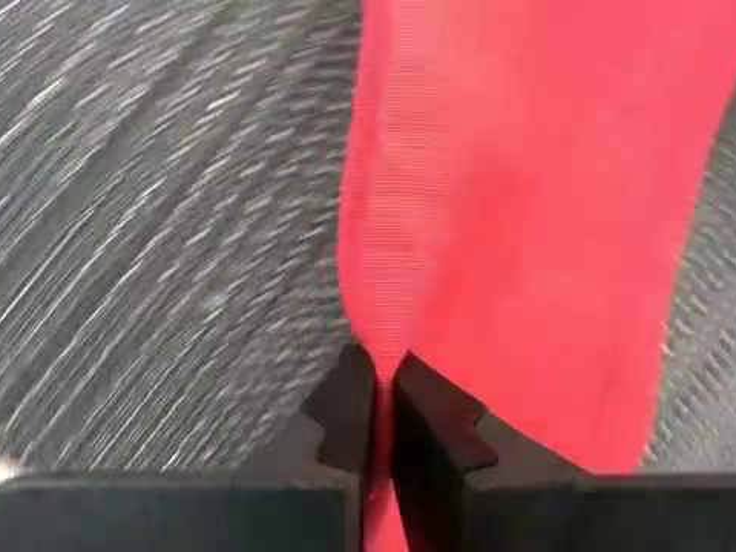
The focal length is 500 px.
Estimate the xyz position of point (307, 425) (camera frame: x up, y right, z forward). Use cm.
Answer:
(-2.1, -0.8, 6.8)

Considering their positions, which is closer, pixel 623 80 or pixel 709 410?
pixel 623 80

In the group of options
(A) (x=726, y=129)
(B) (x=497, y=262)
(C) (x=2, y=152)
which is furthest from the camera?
(A) (x=726, y=129)

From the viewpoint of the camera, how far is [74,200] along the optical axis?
11.0 cm

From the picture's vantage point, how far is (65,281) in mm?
112

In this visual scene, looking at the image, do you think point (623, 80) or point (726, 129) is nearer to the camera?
point (623, 80)

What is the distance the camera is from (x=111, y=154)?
0.366 ft

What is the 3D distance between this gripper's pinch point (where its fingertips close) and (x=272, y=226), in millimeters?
47

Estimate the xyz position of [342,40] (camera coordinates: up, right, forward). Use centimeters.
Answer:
(6.1, -0.7, 12.8)

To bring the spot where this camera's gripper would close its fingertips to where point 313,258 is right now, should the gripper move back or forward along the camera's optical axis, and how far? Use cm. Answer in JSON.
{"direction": "forward", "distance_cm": 2.5}

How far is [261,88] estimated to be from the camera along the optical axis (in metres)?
0.122

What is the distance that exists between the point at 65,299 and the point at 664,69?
0.577ft

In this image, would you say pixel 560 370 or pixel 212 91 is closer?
pixel 212 91

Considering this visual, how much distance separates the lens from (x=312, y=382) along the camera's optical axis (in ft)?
0.463

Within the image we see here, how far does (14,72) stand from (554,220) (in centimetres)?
13.8

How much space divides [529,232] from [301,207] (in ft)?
0.206

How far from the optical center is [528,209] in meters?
0.139

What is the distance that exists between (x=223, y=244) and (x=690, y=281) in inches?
6.60

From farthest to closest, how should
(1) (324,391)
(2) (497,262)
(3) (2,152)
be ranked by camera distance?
(2) (497,262), (3) (2,152), (1) (324,391)

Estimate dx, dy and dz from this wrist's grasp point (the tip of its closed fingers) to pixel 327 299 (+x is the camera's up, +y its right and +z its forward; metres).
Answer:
(0.013, -0.013, 0.029)

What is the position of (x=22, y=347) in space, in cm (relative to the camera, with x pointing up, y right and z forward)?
(-1.7, -8.2, 11.1)

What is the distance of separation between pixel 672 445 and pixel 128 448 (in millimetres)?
198

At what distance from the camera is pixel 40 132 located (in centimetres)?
10.5

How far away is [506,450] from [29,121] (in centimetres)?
11.6

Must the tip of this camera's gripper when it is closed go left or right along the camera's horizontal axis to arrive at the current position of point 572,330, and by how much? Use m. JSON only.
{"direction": "right", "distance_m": 0.059}

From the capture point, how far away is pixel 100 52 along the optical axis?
107mm

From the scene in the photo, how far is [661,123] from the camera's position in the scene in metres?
0.154
